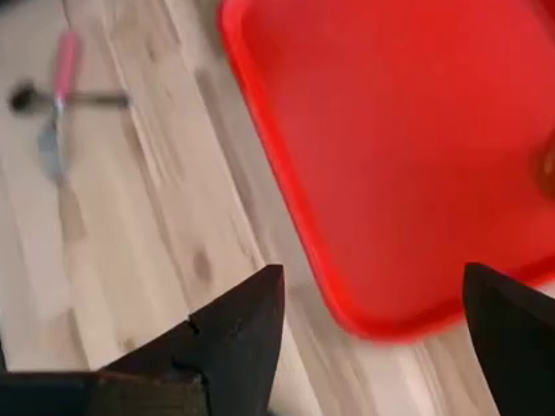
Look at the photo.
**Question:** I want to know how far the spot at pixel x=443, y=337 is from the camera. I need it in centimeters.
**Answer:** 39.5cm

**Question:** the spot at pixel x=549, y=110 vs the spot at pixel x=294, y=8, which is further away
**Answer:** The spot at pixel x=294, y=8

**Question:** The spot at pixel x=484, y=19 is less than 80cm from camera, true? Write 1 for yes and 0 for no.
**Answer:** 1

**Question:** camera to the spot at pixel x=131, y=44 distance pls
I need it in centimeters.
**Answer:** 56.3cm

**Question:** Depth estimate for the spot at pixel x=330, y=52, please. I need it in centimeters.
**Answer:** 48.1cm

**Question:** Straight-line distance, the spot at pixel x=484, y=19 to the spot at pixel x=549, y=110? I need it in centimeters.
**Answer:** 12.5cm

